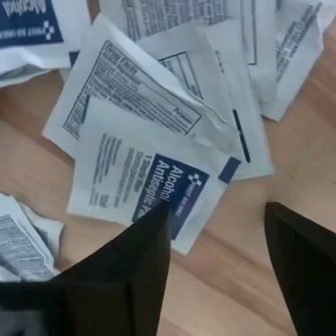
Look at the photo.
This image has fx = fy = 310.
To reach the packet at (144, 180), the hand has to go left.
